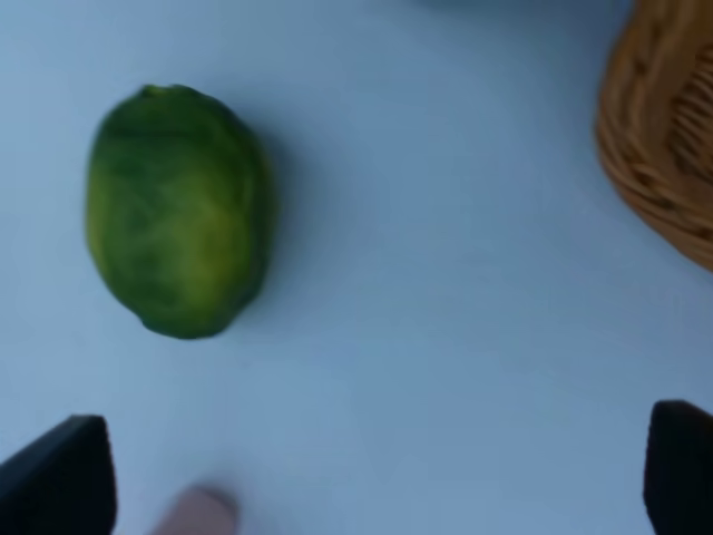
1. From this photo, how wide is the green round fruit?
About 62 millimetres.
